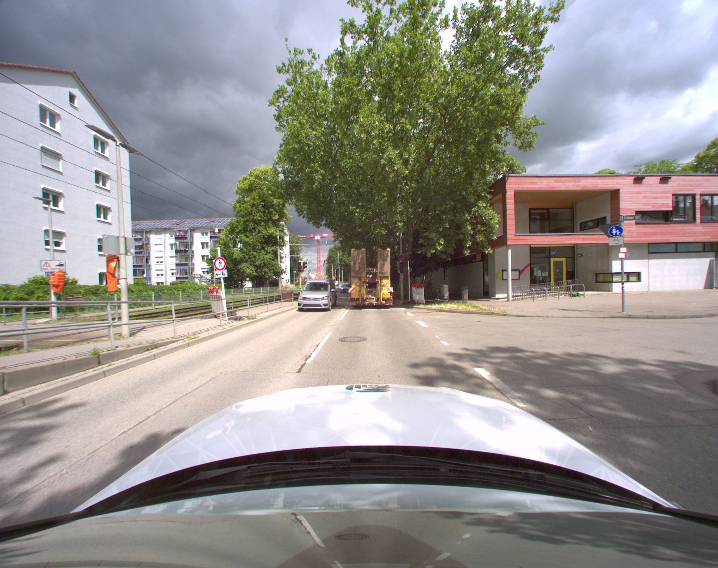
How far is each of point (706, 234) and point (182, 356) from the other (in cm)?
2955

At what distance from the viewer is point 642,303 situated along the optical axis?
39.7ft

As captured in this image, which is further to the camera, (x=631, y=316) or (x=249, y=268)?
(x=249, y=268)

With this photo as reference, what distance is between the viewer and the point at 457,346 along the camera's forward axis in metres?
6.25

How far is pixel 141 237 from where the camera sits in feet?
191

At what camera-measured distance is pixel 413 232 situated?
918 inches

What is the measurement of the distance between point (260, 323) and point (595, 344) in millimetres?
9911

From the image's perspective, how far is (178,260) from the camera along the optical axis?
57.5m

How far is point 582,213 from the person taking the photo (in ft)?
66.7

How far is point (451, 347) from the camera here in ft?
20.4

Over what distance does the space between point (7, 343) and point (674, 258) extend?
108 ft

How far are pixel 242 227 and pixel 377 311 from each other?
103 ft

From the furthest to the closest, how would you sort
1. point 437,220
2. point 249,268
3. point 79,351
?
point 249,268 → point 437,220 → point 79,351

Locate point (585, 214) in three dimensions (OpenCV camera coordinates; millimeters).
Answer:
(16508, -5000, 20050)

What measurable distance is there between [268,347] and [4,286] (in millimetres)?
17243

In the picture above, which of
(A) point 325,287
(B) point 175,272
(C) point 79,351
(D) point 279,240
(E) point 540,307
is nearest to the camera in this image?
(C) point 79,351

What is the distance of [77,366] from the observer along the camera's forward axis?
430 cm

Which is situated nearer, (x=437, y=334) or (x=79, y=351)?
(x=79, y=351)

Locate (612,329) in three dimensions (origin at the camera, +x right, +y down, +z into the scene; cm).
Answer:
(697, 131, 752)

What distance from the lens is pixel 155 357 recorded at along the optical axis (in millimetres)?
5421

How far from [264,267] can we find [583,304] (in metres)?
35.3

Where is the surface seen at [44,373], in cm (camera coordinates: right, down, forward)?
(-456, 128, 383)

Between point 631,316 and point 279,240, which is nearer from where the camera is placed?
point 631,316
